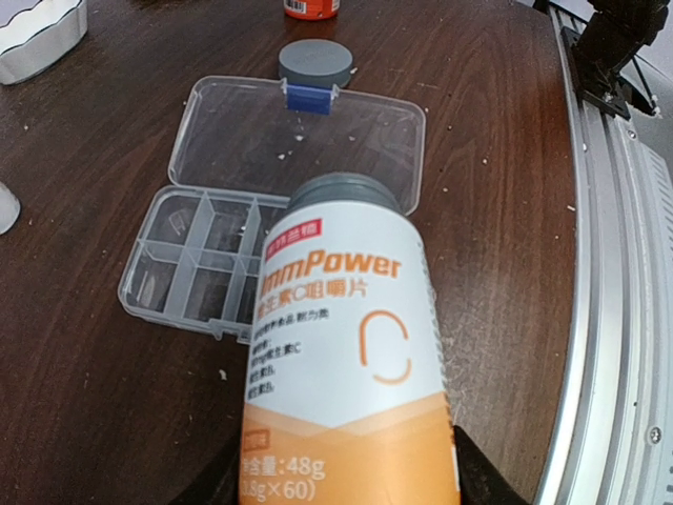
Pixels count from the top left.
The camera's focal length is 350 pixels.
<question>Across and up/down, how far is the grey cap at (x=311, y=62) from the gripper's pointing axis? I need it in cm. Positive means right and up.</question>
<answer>-2.6, 12.2</answer>
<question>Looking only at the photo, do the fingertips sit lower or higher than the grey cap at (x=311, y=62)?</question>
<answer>lower</answer>
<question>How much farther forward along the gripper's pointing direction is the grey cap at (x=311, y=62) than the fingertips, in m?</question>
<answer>0.184</answer>
